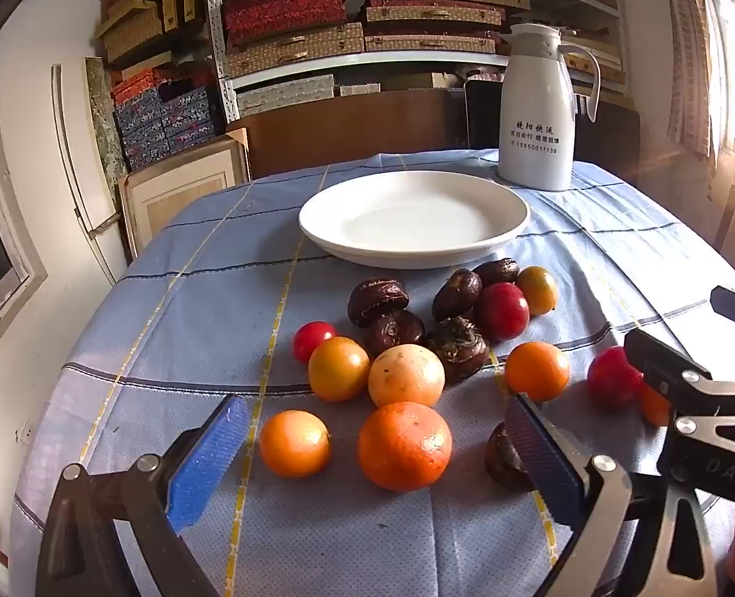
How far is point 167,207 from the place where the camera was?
42.87 inches

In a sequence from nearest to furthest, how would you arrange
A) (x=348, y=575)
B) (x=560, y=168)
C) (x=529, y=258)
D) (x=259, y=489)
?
(x=348, y=575)
(x=259, y=489)
(x=529, y=258)
(x=560, y=168)

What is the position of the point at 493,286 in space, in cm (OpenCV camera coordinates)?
(8.7, -0.9, 20.4)

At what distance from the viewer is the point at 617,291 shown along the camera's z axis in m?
0.232

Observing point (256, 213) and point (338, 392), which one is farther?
point (256, 213)

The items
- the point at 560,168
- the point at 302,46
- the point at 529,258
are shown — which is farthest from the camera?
the point at 302,46

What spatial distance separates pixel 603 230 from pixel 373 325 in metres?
0.354

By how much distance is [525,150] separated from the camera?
42.6cm

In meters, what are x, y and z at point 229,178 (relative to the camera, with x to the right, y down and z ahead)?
(-0.538, -0.473, 1.083)

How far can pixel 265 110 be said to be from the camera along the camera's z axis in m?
1.053

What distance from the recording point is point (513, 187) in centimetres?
46.4

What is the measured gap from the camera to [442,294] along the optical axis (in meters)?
0.209

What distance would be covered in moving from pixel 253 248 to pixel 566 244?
373 mm

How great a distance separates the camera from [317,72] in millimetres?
1019

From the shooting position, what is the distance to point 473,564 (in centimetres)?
9.9

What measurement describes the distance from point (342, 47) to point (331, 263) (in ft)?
3.557

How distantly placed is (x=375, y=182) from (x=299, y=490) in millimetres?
397

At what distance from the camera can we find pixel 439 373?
0.164 m

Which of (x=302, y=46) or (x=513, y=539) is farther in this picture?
(x=302, y=46)

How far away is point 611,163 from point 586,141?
178mm

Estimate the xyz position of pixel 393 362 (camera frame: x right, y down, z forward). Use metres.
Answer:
(0.014, 0.034, 0.163)

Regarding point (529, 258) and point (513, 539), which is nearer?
point (513, 539)

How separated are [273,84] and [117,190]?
0.847m
